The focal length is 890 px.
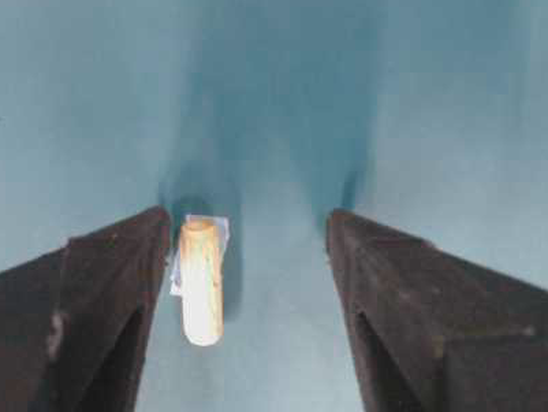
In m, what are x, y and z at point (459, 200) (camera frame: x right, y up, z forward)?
(0.034, 0.001, 0.164)

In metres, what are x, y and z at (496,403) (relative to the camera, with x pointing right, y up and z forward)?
(0.020, -0.018, 0.081)

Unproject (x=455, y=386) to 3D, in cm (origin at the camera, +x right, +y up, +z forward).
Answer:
(1.9, -1.9, 9.3)

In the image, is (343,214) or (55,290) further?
(343,214)

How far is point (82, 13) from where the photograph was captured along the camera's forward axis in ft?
0.487

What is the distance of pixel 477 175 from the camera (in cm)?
16.3

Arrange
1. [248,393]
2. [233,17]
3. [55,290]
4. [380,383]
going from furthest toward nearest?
[248,393] > [233,17] > [380,383] > [55,290]

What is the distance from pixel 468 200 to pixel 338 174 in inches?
0.97

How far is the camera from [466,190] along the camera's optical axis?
0.537 ft

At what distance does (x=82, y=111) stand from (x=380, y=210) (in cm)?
5.7

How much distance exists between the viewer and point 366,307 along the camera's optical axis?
13.4cm

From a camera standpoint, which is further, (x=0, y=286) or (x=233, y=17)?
(x=233, y=17)

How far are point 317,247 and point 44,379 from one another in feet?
0.282

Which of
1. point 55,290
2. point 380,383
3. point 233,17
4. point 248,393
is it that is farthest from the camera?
point 248,393

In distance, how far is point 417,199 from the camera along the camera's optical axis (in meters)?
0.164

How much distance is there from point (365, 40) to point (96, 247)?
6.0 cm

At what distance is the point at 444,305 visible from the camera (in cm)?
10.1

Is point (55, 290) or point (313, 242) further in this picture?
point (313, 242)

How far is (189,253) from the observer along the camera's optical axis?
15.9cm

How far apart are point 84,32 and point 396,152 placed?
5.9 cm

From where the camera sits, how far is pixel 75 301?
0.338 feet

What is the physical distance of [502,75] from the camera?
0.156 meters
